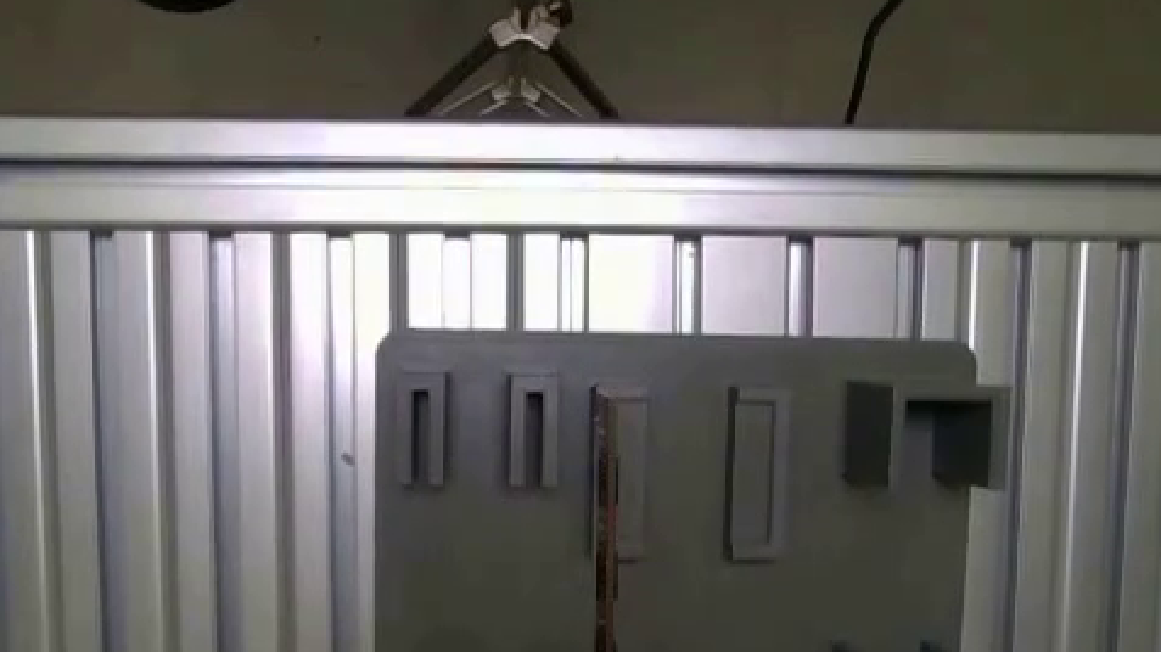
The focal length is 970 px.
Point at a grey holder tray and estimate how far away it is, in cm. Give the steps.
Position in the image: (799, 475)
Edges: (379, 569), (963, 581)
Size in pixels = √((963 − 379)² + (581 − 569)²) = 584 px
True size ≈ 20.5 cm
Distance = focal length × true size / size in pixels = 970 × 20.5 / 584 = 34.0 cm
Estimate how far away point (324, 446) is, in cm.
32.9
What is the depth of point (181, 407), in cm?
32.5
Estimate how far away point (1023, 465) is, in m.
0.343
